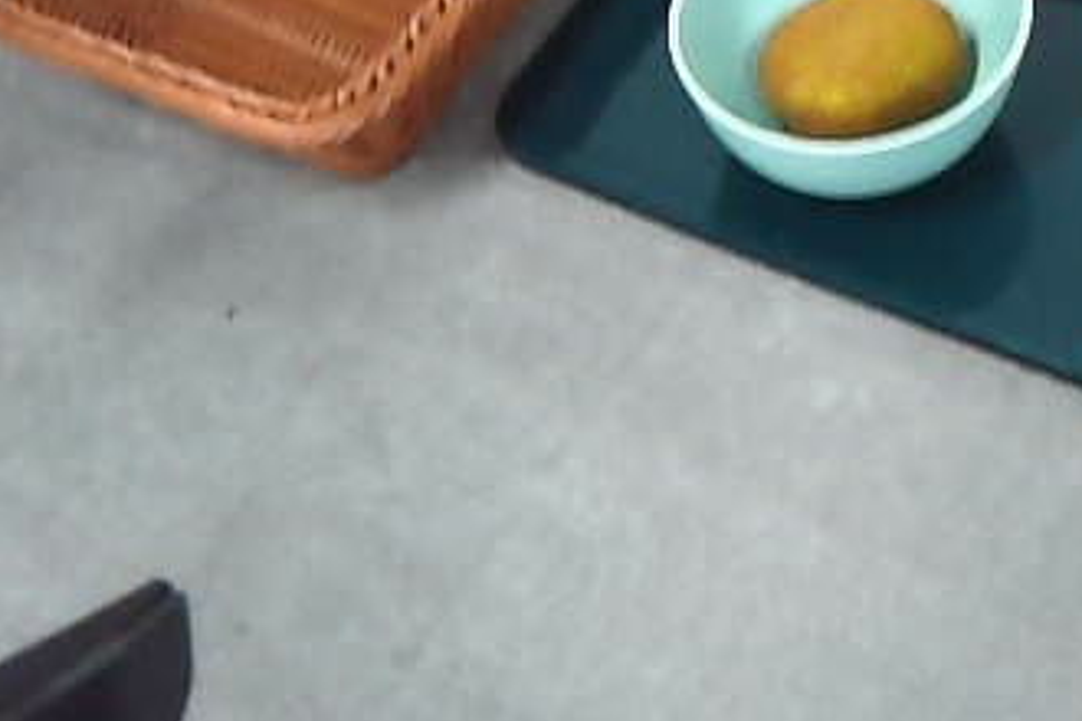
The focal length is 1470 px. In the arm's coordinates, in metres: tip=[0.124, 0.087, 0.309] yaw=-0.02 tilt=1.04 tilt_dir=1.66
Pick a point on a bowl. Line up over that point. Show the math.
Bowl: at (736, 80)
Spot straight below the gripper: below the picture
Error right in the picture ~ -0.044 m
Error up in the picture ~ 0.314 m
Picture right, in the arm's axes = (cos(yaw), sin(yaw)) = (cos(-0.02), sin(-0.02)) = (1.000, -0.020)
Picture up, in the arm's axes = (-sin(yaw), cos(yaw)) = (0.020, 1.000)
Move = error right * picture right + error up * picture up = -0.044 * (1.000, -0.020) + 0.314 * (0.020, 1.000) = (-0.038, 0.315) m
Goal = tip + move = (0.124, 0.087) + (-0.038, 0.315) = (0.086, 0.402) m
Distance to move = sqrt((-0.038)**2 + 0.315**2) = 0.317 m
Lined up already (within 0.02 m)? 0.317 >= 0.02, so no
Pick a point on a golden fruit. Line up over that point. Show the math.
Golden fruit: at (867, 50)
Spot straight below the gripper: below the picture
Error right in the picture ~ 0.003 m
Error up in the picture ~ 0.306 m
Picture right, in the arm's axes = (cos(yaw), sin(yaw)) = (cos(-0.02), sin(-0.02)) = (1.000, -0.020)
Picture up, in the arm's axes = (-sin(yaw), cos(yaw)) = (0.020, 1.000)
Move = error right * picture right + error up * picture up = 0.003 * (1.000, -0.020) + 0.306 * (0.020, 1.000) = (0.009, 0.306) m
Goal = tip + move = (0.124, 0.087) + (0.009, 0.306) = (0.133, 0.393) m
Distance to move = sqrt(0.009**2 + 0.306**2) = 0.306 m
Lined up already (within 0.02 m)? 0.306 >= 0.02, so no
